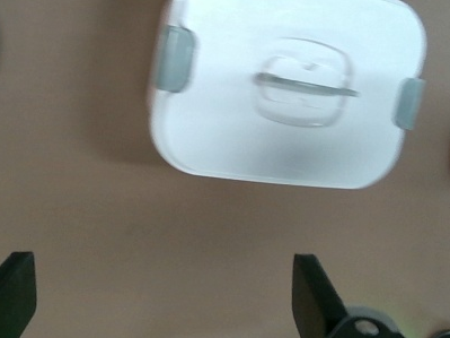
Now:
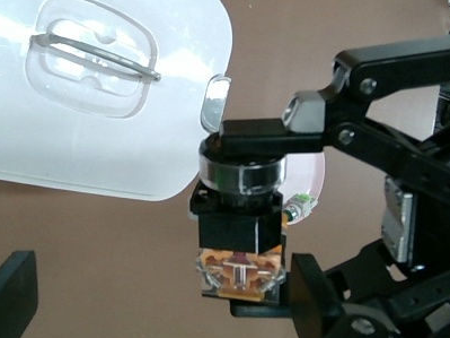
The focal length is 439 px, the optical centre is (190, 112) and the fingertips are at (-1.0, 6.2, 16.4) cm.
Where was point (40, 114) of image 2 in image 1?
[263, 132]
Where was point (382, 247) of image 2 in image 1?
out of view
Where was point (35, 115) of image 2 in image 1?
[260, 133]
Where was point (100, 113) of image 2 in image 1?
[307, 124]
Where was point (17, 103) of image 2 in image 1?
[247, 125]
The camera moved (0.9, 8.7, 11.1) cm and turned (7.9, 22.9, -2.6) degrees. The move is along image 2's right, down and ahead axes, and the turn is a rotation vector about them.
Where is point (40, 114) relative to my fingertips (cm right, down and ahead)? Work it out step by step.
Match in image 1: (263, 132)
Lens distortion: small
Corrected for the turn = (263, 132) rotated by (-7.9, -22.9, 2.6) degrees = (82, 194)
Disparity in y = 194 - 114 = 80 px
Pixels from centre = 194 - 112 = 82 px
Depth = (focal length × move down - pixels from centre × move ahead) / disparity = (439 × 8.7 - 82 × 11.1) / 80 = (3819.3 - 910.2) / 80 = 2909.1 / 80 = 36.4 cm
Right of the camera ≈ -12.6 cm
Down from the camera ≈ 0.2 cm
From the fingertips = (right, down, depth) - fingertips = (-12.6, 0.2, 36.4) - (-1.0, 6.2, 16.4) = (-11.6, -6.0, 20.0) cm
Would closing now pinch that exact spot? no
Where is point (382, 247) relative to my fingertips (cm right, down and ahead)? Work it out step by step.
Match in image 1: out of view, so can't triangulate
Depth by eye ≈ 25.4 cm
Right of the camera = (x - centre x) × depth / focal length = (382 - 190) × 25.4 / 439 = 11.1 cm
Down from the camera = (y - centre y) × depth / focal length = (247 - 112) × 25.4 / 439 = 7.8 cm
From the fingertips = (right, down, depth) - fingertips = (11.1, 7.8, 25.4) - (-1.0, 6.2, 16.4) = (12.1, 1.6, 9.0) cm
Would closing now pinch that exact spot? no
